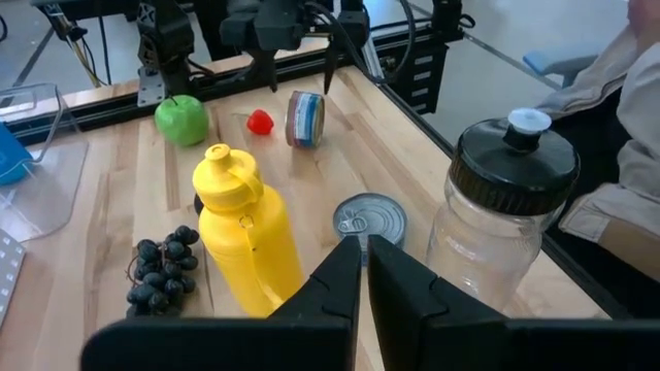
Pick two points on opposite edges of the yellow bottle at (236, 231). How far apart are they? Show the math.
Real span ~ 6.8 cm
Opposite edges: (207, 249), (284, 205)
Span in the image = sqrt((284 - 207)**2 + (249 - 205)**2) = 89 px
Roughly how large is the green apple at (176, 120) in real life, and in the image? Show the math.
Real span ~ 7.9 cm
Opposite edges: (155, 120), (207, 120)
Span in the image = 207 - 155 = 52 px
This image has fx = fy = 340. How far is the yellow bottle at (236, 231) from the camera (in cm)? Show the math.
Distance = focal length * real span / span in the image = 340 * 6.8 / 89 = 26.0 cm
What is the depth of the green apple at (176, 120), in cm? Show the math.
Distance = focal length * real span / span in the image = 340 * 7.9 / 52 = 51.7 cm
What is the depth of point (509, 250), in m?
0.21
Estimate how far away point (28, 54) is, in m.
3.10
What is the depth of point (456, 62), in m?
2.54
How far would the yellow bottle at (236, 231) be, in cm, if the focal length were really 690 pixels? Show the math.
Distance = focal length * real span / span in the image = 690 * 6.8 / 89 = 52.7 cm
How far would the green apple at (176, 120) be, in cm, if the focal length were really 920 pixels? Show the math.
Distance = focal length * real span / span in the image = 920 * 7.9 / 52 = 139.8 cm
